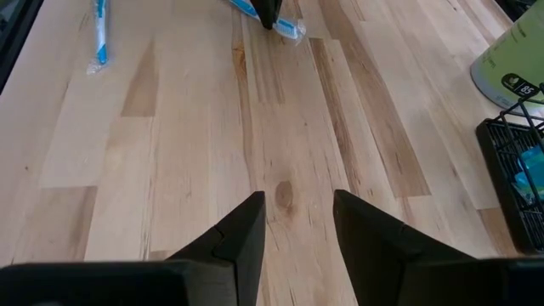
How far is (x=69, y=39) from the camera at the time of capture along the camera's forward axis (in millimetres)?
294

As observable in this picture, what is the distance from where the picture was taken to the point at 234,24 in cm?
35.5

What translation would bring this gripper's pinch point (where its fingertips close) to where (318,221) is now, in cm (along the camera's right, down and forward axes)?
(2.5, 4.1, 13.3)

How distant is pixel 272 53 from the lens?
34.0 cm

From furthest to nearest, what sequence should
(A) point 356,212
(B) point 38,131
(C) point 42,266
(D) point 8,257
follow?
(B) point 38,131
(D) point 8,257
(A) point 356,212
(C) point 42,266

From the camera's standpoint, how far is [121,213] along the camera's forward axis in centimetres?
21.6

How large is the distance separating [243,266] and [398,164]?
0.865ft

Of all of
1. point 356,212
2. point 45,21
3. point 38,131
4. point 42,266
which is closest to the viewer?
point 42,266

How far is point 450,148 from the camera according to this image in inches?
12.41

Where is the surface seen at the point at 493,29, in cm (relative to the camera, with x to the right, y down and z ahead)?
(37.1, -21.4, 46.8)

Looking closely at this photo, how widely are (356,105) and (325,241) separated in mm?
166

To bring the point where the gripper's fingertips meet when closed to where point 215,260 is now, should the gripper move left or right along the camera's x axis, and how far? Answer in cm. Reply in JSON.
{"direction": "left", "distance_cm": 2.3}

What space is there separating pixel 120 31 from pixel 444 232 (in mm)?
406

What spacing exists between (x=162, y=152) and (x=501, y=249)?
33.2 centimetres

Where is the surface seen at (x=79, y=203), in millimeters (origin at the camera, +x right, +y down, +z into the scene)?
(-156, 39, 214)

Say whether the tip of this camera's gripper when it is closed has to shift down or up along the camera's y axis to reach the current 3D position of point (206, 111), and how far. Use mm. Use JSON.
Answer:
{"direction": "up", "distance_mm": 61}

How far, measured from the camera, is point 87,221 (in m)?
0.209

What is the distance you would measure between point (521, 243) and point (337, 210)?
27.6cm

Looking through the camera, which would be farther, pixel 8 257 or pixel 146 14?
pixel 146 14

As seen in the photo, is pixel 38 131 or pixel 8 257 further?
pixel 38 131

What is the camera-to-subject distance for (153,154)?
24.6cm

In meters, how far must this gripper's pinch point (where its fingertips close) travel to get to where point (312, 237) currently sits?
0.137

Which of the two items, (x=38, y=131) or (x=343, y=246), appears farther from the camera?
(x=38, y=131)

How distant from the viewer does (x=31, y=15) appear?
301mm

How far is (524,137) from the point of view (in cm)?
31.6

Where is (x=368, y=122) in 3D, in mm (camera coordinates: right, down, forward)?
(103, -35, 312)

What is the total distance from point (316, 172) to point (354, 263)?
18.4 cm
